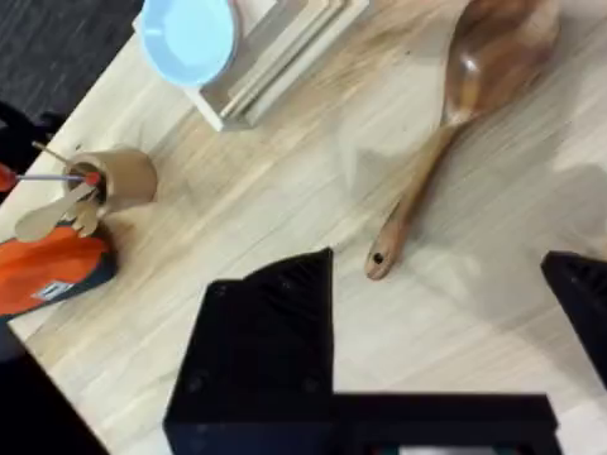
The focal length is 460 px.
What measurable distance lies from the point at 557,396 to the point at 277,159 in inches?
12.35

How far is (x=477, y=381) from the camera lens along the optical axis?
39.3 centimetres

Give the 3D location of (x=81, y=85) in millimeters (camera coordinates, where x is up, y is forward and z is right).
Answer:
(470, 1581, -730)

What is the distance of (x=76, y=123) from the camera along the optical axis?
49.7 cm

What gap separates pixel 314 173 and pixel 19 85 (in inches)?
65.75

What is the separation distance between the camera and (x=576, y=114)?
323 millimetres

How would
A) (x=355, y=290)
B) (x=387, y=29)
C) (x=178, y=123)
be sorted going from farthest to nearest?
(x=178, y=123) → (x=355, y=290) → (x=387, y=29)

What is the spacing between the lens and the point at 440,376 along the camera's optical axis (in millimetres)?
405

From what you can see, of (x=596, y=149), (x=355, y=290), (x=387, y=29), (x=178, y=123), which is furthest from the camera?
(x=178, y=123)

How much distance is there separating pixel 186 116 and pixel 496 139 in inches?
11.00

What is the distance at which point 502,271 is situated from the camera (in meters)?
0.365

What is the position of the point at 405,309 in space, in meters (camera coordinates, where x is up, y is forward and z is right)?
(-0.072, 0.403, 0.091)

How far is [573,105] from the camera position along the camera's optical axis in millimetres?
322

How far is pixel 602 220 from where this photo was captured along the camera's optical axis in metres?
0.330

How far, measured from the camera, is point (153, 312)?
1.687ft

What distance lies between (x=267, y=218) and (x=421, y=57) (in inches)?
7.64

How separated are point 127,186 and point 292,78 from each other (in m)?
0.183

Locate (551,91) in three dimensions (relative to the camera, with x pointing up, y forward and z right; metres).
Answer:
(0.099, 0.326, 0.181)

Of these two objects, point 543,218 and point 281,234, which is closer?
point 543,218

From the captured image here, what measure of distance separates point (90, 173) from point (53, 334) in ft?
0.876

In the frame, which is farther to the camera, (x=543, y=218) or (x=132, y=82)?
(x=132, y=82)

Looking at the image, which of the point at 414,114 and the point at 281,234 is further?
the point at 281,234

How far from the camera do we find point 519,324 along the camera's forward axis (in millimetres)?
369
